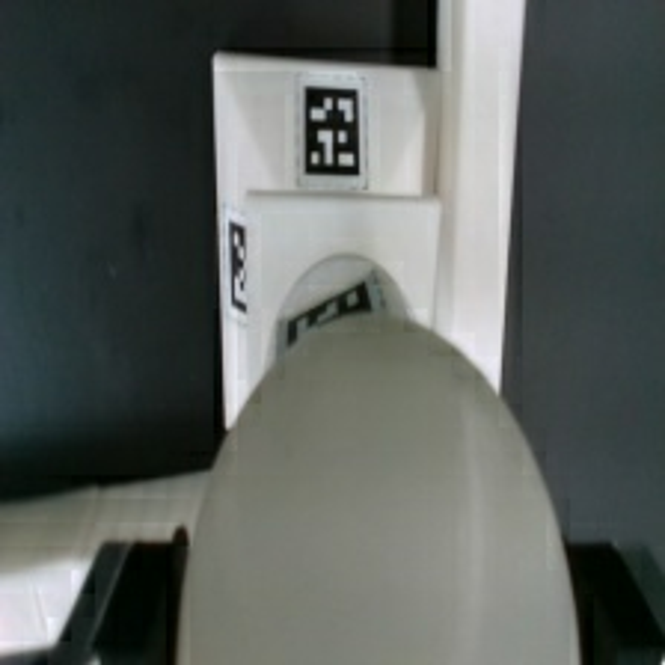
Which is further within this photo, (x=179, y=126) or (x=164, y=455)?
(x=164, y=455)

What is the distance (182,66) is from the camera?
0.176m

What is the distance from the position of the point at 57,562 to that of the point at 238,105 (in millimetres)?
124

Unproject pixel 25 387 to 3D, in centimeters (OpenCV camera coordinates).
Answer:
(-13.0, 1.4, 19.5)

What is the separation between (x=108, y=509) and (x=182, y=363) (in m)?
0.046

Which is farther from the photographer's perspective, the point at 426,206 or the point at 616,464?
the point at 616,464

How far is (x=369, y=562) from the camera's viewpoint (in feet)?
0.227

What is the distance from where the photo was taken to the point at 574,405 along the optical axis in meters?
0.225

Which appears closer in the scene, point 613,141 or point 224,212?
point 224,212

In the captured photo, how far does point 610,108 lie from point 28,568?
25.6 centimetres

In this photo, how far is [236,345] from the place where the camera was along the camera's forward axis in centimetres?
15.4

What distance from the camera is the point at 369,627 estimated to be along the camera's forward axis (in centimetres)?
6.8

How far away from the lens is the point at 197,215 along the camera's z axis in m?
0.188

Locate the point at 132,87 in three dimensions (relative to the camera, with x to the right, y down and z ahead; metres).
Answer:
(-0.076, -0.050, 0.175)

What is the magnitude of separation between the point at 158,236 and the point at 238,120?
6.0 cm

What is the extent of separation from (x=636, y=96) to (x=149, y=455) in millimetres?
225

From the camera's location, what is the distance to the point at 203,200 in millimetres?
187

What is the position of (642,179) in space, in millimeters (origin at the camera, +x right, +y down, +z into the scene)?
(133, -36, 205)

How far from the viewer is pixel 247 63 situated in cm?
15.3

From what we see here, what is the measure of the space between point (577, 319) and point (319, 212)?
5.75 inches

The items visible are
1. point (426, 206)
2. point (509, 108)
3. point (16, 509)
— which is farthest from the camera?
point (16, 509)

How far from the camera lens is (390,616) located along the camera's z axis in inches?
2.69

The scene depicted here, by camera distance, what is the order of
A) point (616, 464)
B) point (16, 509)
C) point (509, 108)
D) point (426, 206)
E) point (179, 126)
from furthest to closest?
point (616, 464)
point (16, 509)
point (179, 126)
point (509, 108)
point (426, 206)
